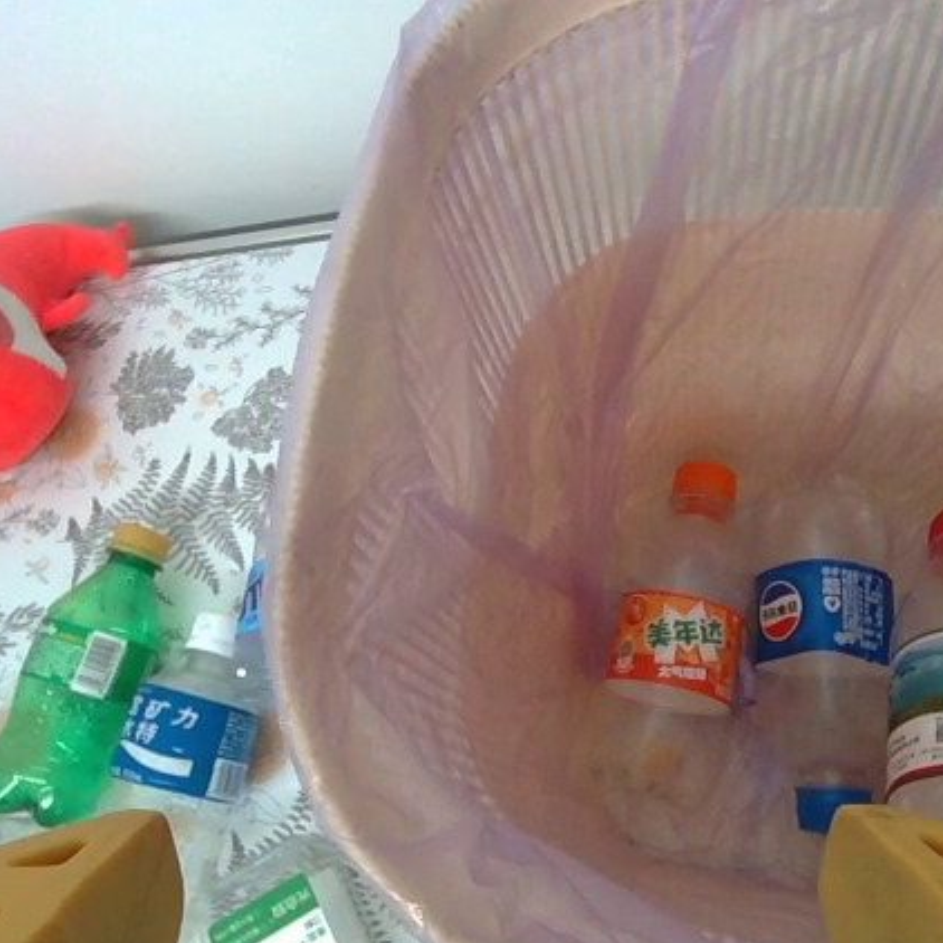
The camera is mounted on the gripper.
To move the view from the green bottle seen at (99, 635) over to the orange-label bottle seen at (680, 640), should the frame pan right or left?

right

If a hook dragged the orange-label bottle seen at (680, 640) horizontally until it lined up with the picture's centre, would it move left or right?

left

